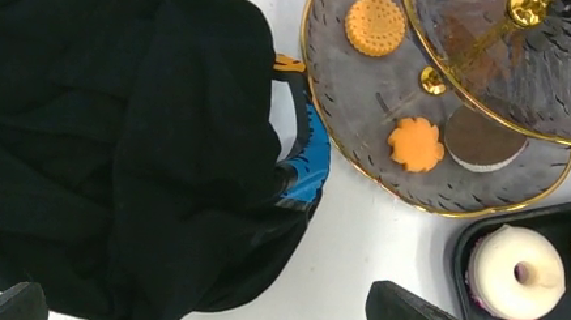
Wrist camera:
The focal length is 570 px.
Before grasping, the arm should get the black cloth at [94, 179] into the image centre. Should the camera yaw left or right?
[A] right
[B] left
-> [B]
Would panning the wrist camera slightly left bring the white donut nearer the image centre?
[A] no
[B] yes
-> [A]
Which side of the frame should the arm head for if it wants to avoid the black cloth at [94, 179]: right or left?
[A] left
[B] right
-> [B]
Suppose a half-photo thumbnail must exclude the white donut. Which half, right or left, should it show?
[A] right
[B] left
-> [B]
